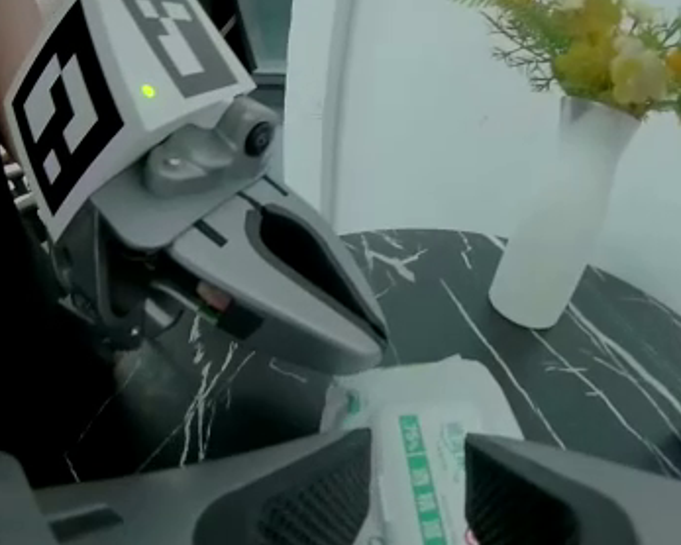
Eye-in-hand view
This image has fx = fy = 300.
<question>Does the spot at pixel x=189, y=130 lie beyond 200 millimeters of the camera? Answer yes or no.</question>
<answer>no</answer>
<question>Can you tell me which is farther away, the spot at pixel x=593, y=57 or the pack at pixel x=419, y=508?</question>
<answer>the spot at pixel x=593, y=57</answer>
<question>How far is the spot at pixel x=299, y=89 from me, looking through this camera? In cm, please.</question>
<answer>around 57.3 centimeters</answer>
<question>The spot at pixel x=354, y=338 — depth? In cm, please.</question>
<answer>around 13.2 centimeters</answer>
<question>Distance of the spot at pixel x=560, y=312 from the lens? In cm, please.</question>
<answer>around 26.4 centimeters</answer>
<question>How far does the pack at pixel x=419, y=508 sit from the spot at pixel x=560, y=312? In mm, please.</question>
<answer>around 270 millimeters</answer>
